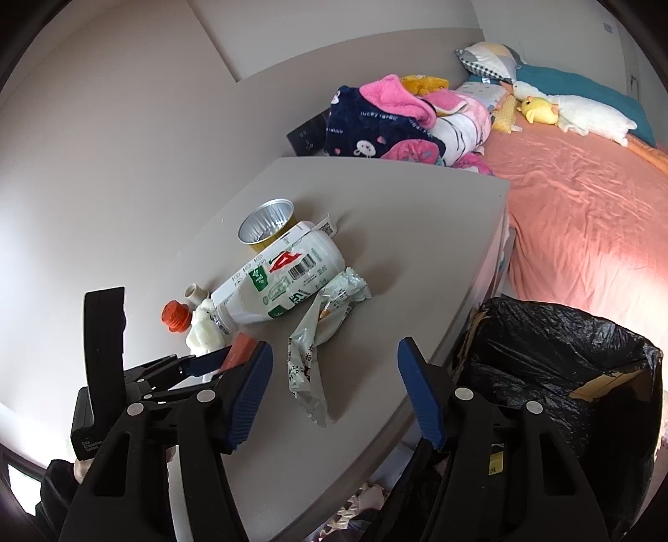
Figure out whether pixel <231, 282> or pixel <477, 130> is nearer the camera. Tell me briefly. Closer: pixel <231, 282>
Quick one: pixel <145, 327> nearer the lens than pixel <433, 194>? No.
Distance of pixel <370, 499> from the lens? Tell me briefly. Looks like 61.2 centimetres.
Range to pixel <425, 183>? Tell me briefly. Pixel <425, 183> sits about 30.3 centimetres away.
At what distance from the camera does pixel <261, 177> appear? Tell me briefly. About 51.7 centimetres.
Please give distance of pixel <433, 194> from pixel <425, 183>. Tell me briefly. The distance is about 2.7 centimetres.
Tell me the distance between pixel <477, 130> and pixel <231, 282>. Tell me briefly. They're about 81.4 centimetres apart.
